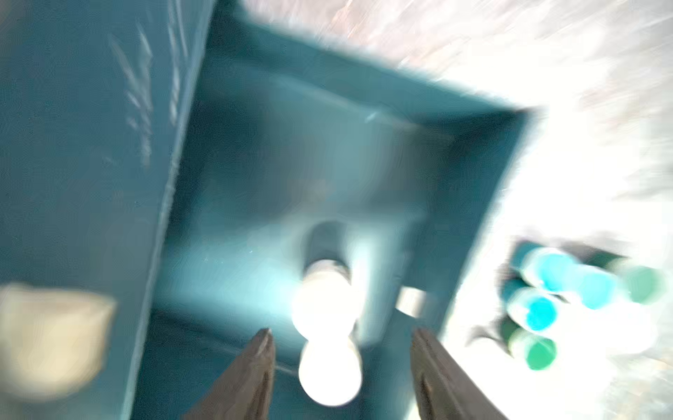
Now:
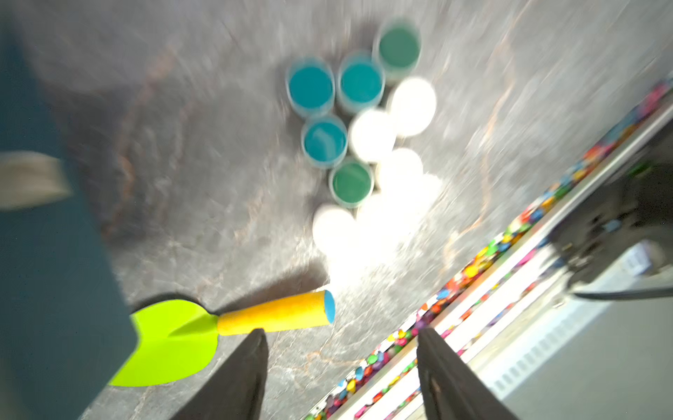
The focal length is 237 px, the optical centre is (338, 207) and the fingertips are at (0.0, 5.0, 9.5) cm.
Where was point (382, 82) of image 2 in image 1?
[611, 299]
